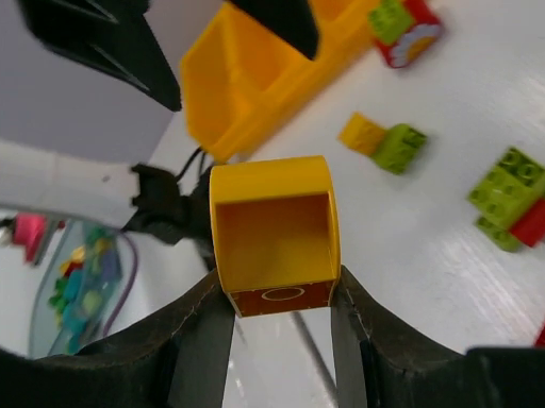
If you pan a magnifier upward starting at the photo's bottom edge, which of the yellow lego located at (362,135) or the green lego located at (391,19) does it pass over first? the yellow lego
Say someone nudges the yellow lego located at (362,135) straight away from the middle of the picture. Would it slide left or right? right
If this image were projected onto a thin screen and watched from behind the screen, would the yellow lego located at (362,135) appear to the right or left of the red lego located at (542,218)? right
Counting items across the picture from one side, which side, right or left, should you count from for the red lego located at (542,218) to be counted before the green lego located at (391,19)? right
